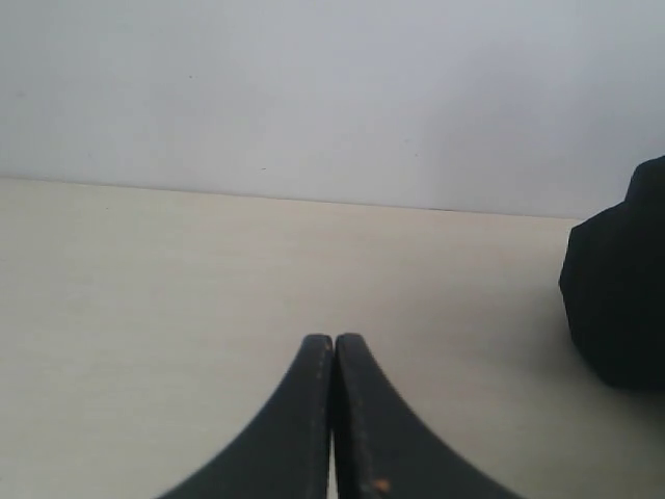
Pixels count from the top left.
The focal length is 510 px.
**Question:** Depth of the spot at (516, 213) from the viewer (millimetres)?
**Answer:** 722 millimetres

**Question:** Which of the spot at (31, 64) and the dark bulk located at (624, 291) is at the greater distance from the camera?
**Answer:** the spot at (31, 64)

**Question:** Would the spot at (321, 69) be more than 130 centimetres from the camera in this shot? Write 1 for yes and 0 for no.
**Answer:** 0

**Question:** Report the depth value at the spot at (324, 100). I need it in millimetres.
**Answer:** 652 millimetres

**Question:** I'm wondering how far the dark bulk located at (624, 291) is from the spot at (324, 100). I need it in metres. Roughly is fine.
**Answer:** 0.41 metres

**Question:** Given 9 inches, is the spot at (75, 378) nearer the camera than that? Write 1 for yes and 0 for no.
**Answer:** 0

